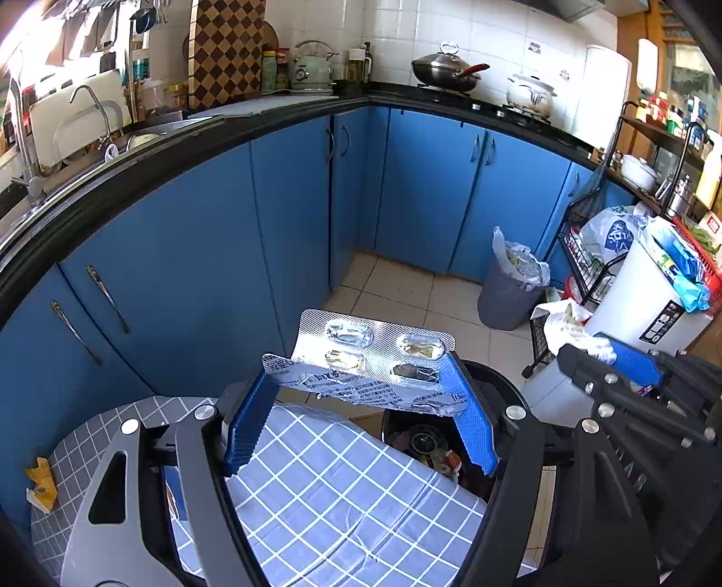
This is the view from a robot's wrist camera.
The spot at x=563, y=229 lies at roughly 0.881 metres from the camera.
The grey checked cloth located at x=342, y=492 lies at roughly 0.187 metres from the camera.
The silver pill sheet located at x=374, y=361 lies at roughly 0.125 metres from the camera.
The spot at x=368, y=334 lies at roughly 0.132 metres from the camera.
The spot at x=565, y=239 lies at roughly 0.850 metres from the camera.
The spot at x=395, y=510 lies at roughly 0.176 metres from the camera.
